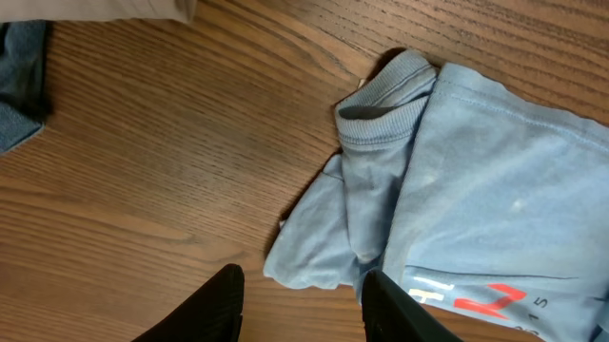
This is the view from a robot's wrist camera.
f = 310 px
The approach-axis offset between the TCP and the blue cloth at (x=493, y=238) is 103 millimeters.
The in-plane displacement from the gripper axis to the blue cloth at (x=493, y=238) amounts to 133 millimeters right and 65 millimeters down.
